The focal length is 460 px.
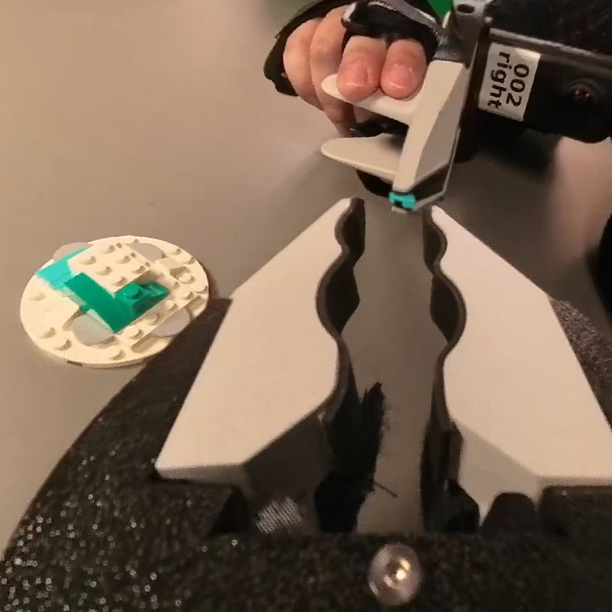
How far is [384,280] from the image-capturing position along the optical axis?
9.03 inches

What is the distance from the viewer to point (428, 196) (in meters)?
0.154

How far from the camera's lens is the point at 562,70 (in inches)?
8.36

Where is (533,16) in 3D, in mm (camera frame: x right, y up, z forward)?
(171, 217, 295)

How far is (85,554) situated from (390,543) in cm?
3.7

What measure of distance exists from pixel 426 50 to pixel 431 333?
129 millimetres

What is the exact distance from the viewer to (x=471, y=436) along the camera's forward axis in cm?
6.7

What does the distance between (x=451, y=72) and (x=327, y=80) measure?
5.2 cm

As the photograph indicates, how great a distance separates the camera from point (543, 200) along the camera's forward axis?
303mm

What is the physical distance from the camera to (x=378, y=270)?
0.233m

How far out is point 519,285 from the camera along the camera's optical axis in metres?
0.092

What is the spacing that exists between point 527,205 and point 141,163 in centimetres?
24.5

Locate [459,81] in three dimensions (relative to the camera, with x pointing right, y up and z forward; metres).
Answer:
(0.059, 0.085, 0.157)

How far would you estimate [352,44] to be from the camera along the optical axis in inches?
7.02
